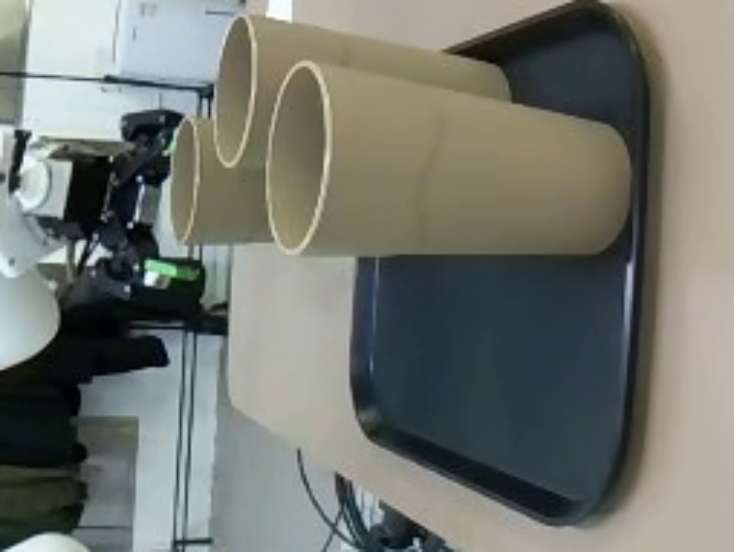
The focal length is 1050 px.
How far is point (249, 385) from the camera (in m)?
1.109
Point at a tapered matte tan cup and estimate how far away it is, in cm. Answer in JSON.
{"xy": [385, 166], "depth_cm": 42.0}
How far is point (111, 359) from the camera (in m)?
4.026
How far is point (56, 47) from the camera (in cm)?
411.7
